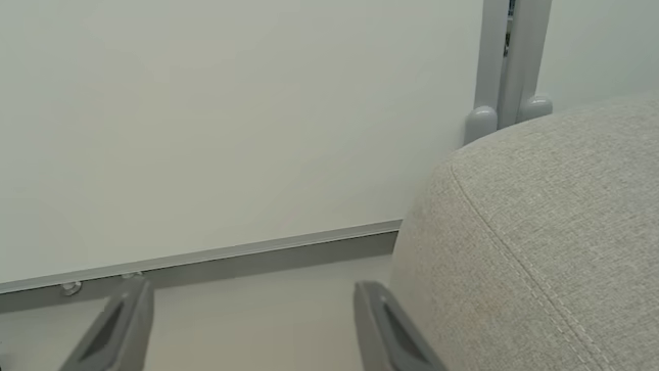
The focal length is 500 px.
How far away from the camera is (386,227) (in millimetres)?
801

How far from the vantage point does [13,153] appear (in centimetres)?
62.8

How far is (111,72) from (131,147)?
104 millimetres

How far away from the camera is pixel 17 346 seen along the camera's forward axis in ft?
2.321

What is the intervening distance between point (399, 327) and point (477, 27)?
24.96 inches

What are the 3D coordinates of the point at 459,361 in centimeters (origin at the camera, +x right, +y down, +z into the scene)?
(8.3, 11.4, 33.1)

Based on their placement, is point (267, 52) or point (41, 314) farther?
point (41, 314)

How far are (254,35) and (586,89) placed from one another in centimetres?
44.1

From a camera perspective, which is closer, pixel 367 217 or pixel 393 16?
pixel 393 16

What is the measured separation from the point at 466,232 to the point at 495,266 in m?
0.041

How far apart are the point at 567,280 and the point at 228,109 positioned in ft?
1.552

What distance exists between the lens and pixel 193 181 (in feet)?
2.296

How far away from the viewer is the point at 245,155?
0.696 metres

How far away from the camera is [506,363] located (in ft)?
0.961

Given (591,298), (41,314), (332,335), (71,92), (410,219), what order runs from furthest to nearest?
(41,314), (332,335), (71,92), (410,219), (591,298)

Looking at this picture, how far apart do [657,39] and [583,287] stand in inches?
22.04

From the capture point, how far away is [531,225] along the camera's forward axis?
334 millimetres

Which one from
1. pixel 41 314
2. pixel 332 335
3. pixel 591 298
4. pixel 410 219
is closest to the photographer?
pixel 591 298

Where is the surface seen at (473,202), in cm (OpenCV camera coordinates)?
(10.0, 1.4, 37.9)

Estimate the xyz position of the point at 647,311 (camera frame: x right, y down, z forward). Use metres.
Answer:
(0.151, 0.061, 0.261)

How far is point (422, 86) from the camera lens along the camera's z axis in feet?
2.280

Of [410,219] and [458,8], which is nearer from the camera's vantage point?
[410,219]

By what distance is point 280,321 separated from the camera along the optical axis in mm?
728
